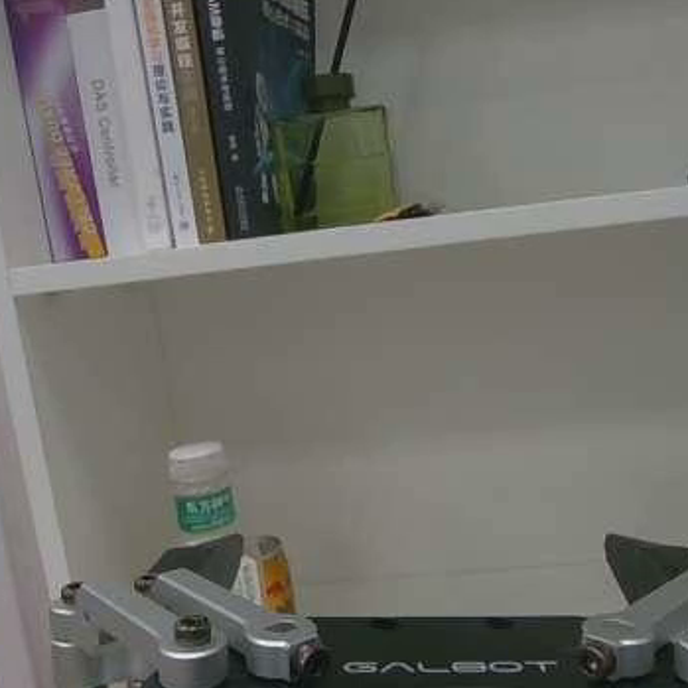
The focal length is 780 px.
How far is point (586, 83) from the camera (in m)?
0.681
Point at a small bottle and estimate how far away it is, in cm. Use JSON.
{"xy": [206, 509], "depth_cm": 54.8}
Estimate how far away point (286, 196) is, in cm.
60.1
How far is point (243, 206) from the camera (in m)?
0.541
